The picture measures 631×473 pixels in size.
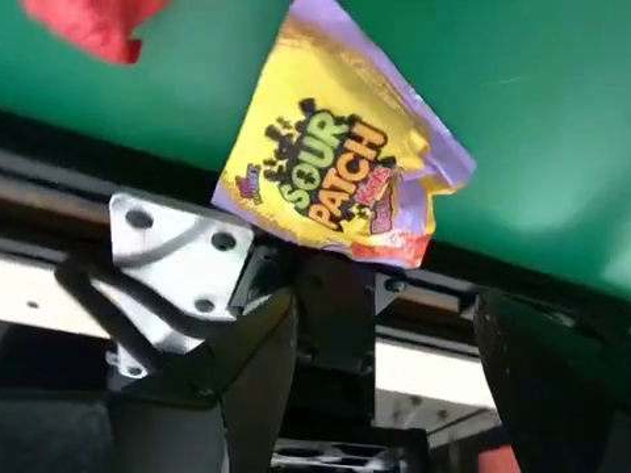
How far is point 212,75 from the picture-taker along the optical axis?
0.433 ft

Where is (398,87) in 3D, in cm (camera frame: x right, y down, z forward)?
(2.5, -4.5, 12.7)

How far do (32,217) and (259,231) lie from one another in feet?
0.319

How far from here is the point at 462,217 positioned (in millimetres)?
174

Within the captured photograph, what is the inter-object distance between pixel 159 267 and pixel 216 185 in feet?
0.141

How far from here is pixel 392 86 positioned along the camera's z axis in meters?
0.125

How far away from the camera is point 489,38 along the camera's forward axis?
116mm

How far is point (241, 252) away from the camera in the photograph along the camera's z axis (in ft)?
0.539

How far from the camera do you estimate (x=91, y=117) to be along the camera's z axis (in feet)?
0.483

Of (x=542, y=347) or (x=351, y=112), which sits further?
(x=351, y=112)

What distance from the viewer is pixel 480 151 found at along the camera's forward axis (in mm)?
147

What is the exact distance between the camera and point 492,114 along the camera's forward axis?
5.32 inches

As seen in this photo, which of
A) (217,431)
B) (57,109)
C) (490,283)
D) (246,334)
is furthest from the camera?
(490,283)

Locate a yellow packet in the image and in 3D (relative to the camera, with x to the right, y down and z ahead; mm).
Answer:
[338,164], at (7, -21, 126)

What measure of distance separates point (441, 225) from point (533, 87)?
6.7 centimetres

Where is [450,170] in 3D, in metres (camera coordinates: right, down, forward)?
(0.045, -0.022, 0.139)

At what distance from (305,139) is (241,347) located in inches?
2.72
